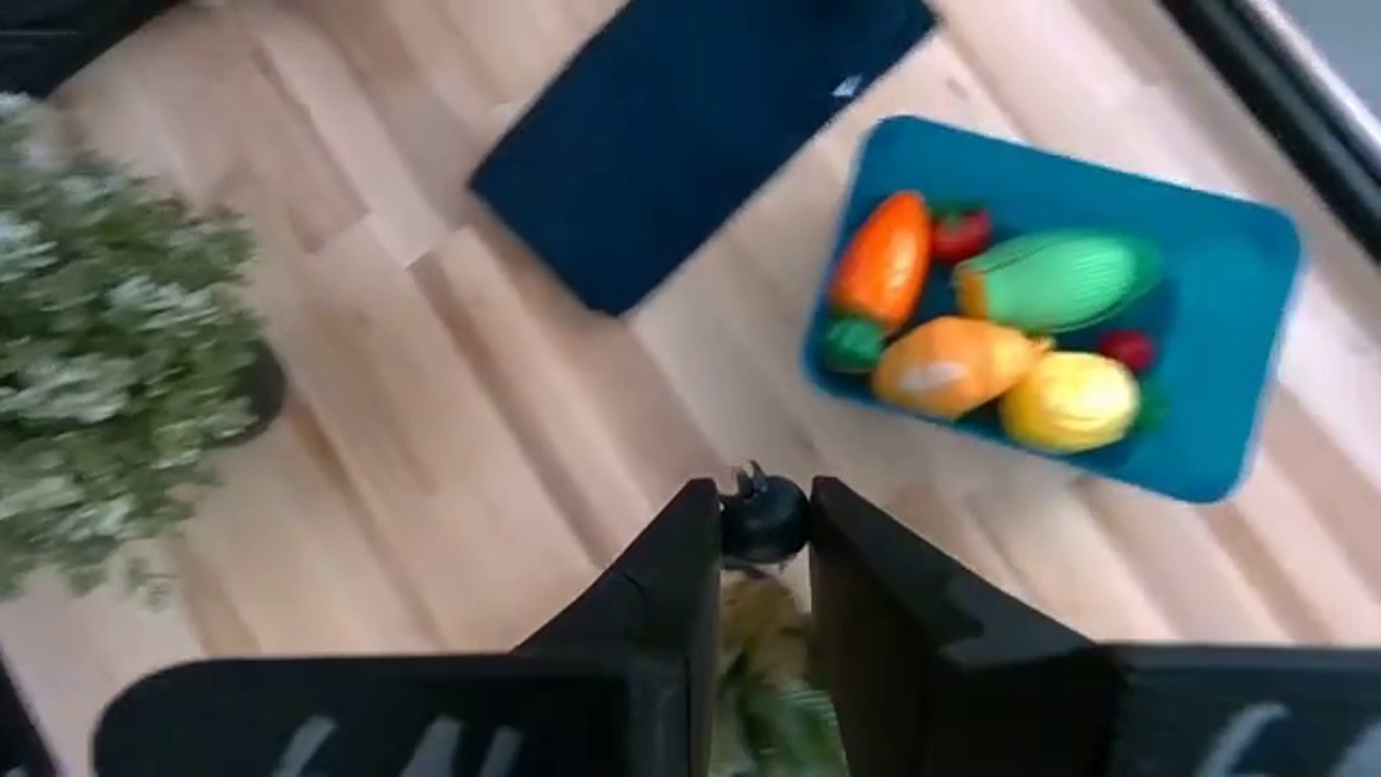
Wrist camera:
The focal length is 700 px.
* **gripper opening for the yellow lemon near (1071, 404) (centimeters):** 6
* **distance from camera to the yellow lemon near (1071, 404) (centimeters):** 31
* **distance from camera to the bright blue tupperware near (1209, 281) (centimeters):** 33
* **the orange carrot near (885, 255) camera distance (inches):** 13
